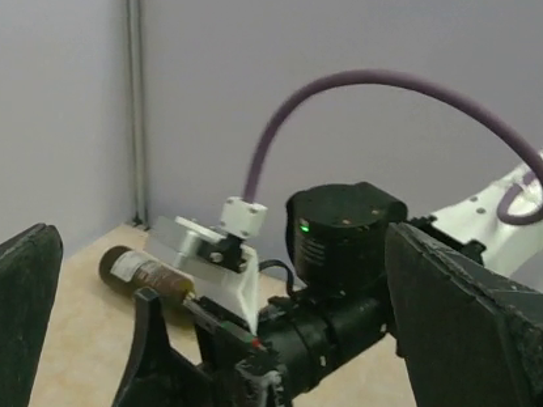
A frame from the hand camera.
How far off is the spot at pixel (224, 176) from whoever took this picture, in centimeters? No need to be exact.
110 centimeters.
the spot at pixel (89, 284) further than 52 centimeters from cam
Yes.
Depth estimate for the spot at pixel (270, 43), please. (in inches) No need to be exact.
37 inches.
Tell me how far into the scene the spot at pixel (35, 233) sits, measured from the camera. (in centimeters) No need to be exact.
13 centimeters.
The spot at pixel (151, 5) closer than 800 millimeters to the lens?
No.
